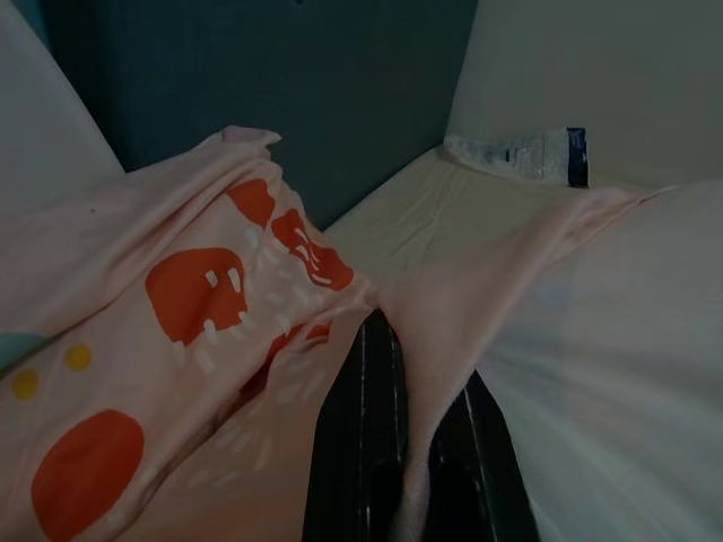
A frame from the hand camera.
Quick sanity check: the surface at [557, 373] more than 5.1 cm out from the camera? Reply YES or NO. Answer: YES.
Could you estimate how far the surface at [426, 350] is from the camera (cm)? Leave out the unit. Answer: 8.3
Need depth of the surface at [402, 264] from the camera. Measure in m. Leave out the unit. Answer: 0.767
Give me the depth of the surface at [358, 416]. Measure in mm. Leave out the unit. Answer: 72
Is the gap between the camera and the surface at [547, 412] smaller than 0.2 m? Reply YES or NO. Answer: YES.
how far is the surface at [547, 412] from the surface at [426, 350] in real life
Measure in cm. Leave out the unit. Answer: 4.5
